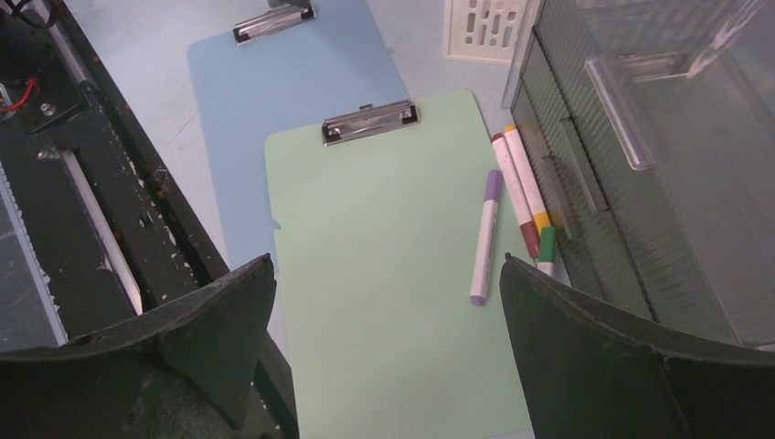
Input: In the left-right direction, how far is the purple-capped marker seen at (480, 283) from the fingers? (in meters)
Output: right 0.075
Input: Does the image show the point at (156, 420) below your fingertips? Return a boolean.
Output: True
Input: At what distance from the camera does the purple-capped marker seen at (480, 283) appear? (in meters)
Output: 0.325
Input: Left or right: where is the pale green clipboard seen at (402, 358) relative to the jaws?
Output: right
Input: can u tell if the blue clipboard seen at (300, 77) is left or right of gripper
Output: left
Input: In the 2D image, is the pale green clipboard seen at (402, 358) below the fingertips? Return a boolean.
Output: True
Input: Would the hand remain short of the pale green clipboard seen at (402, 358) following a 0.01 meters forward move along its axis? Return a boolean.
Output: True
